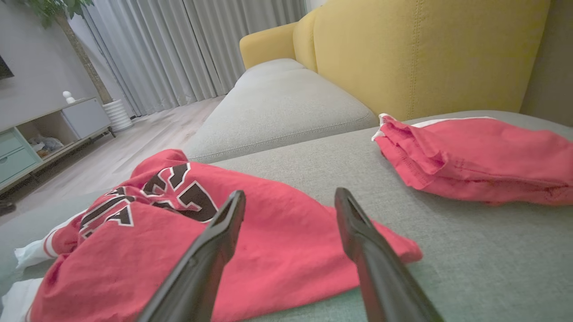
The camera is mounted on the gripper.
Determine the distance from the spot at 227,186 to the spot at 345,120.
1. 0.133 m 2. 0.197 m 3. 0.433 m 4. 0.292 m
3.
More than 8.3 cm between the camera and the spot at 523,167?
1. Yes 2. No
1.
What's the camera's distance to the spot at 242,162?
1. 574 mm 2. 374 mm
2.
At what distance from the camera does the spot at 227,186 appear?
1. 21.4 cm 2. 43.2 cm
1.
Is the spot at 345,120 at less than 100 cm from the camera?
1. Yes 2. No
1.
